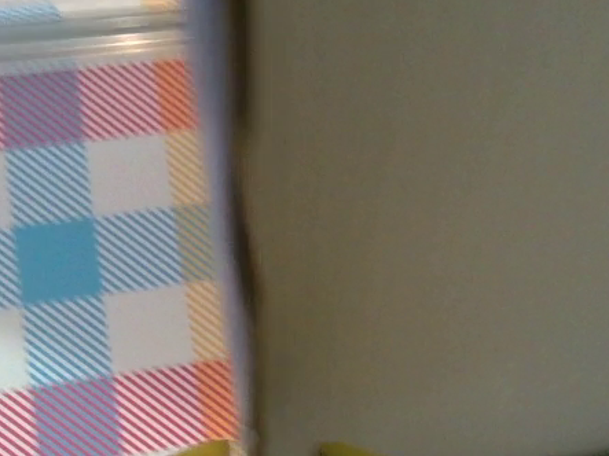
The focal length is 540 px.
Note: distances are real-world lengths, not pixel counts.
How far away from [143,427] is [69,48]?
1.404 feet

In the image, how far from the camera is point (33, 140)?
0.588 meters

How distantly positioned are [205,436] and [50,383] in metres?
0.175

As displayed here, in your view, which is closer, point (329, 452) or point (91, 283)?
point (329, 452)

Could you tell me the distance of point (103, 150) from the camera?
1.968ft

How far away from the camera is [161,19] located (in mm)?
611

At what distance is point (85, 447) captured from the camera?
0.541 m

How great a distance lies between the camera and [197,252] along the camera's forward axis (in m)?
0.599

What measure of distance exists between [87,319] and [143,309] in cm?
6.1

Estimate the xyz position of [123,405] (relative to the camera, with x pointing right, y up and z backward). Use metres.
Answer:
(-0.195, -0.191, -0.556)

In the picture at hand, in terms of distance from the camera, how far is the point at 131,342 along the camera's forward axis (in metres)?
0.569

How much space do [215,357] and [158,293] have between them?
0.095m

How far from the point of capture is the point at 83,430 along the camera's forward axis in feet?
1.784

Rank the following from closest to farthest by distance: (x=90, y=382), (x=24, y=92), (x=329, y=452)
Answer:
1. (x=329, y=452)
2. (x=90, y=382)
3. (x=24, y=92)

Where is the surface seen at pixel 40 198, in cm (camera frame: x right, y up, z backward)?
(-29.1, 3.3, -57.8)

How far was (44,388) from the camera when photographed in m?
0.545

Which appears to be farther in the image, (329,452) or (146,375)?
(146,375)

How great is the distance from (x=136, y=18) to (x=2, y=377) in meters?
0.418

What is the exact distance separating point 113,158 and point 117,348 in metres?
0.212

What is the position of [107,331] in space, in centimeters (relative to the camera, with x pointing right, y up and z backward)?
(-21.3, -11.3, -56.6)

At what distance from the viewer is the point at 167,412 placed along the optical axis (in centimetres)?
56.2

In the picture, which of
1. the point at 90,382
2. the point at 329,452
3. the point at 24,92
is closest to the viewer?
the point at 329,452

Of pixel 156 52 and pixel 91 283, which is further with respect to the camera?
pixel 156 52
